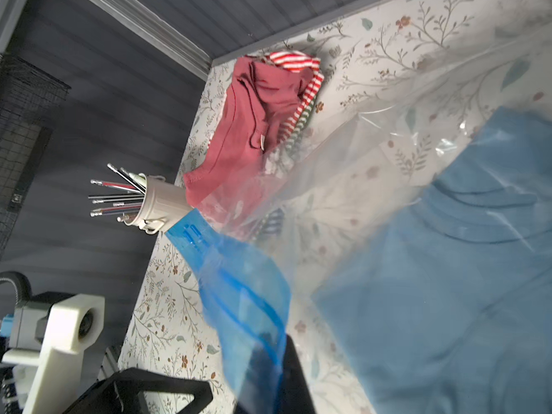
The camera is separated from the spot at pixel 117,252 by 67.7 cm.
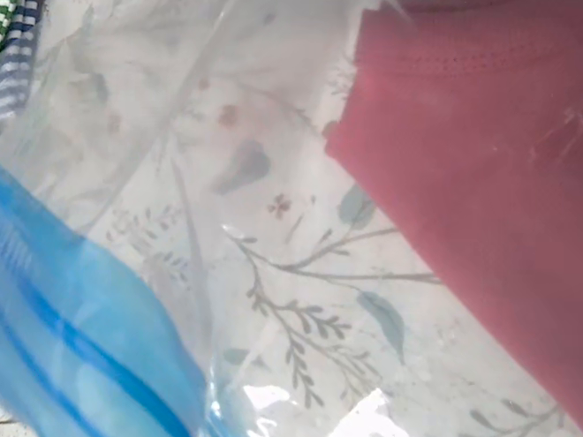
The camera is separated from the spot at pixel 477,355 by 22.1 cm.
